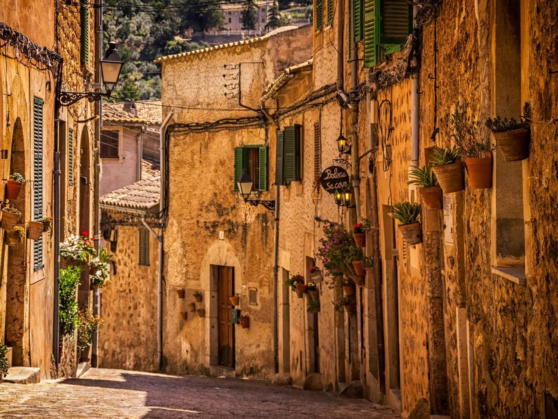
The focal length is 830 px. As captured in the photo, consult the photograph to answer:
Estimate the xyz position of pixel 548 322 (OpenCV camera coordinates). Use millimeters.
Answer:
(1502, 632, 4641)

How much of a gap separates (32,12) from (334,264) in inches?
223

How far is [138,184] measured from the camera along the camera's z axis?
1035 inches

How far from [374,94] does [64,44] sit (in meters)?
5.73

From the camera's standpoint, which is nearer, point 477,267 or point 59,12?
point 477,267

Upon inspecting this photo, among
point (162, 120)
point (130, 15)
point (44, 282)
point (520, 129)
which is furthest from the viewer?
point (130, 15)

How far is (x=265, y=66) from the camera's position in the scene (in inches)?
811

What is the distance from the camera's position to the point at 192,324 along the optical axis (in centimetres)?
2234

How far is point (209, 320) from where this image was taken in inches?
857

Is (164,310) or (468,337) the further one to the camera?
(164,310)

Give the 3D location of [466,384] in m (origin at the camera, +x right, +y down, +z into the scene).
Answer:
(1.61, 1.49, 7.13)

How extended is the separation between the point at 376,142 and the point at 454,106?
4.32m

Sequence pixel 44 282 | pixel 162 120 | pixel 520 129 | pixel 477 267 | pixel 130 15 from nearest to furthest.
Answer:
pixel 520 129
pixel 477 267
pixel 44 282
pixel 162 120
pixel 130 15

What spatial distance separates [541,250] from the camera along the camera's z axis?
483 centimetres

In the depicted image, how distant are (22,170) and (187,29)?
5852cm

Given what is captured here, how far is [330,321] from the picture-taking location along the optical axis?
14539 mm

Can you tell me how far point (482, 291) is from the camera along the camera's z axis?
6.34 metres

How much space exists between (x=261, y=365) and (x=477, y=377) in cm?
1396

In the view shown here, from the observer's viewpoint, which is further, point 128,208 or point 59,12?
point 128,208

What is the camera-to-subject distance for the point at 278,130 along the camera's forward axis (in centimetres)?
1953

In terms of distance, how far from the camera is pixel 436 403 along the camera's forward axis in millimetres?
8055

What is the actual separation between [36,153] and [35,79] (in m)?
1.02

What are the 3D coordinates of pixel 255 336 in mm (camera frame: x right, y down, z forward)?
(-587, 3120, 20500)
